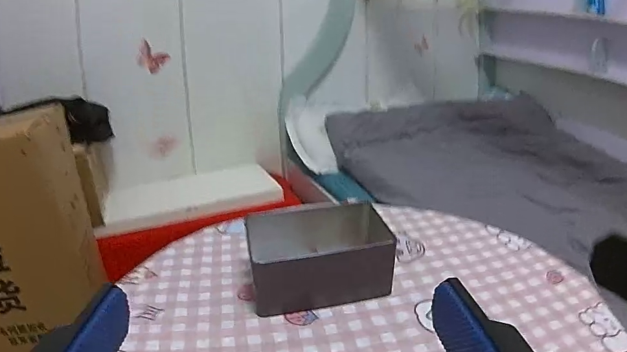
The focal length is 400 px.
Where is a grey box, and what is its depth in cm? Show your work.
Position in the image: (315, 255)
Edges: (251, 266), (396, 244)
Apparent span = √((396 - 251)² + (266 - 244)²) = 147 px
True span ≈ 13.8 cm
Distance = focal length × true span / apparent span = 400 × 13.8 / 147 = 37.6 cm
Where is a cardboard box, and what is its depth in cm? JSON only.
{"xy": [89, 162], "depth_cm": 114.8}
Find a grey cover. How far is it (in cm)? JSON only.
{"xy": [499, 164], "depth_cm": 116.7}
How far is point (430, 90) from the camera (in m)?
1.850
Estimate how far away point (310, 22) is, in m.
1.561
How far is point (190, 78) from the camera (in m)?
1.483
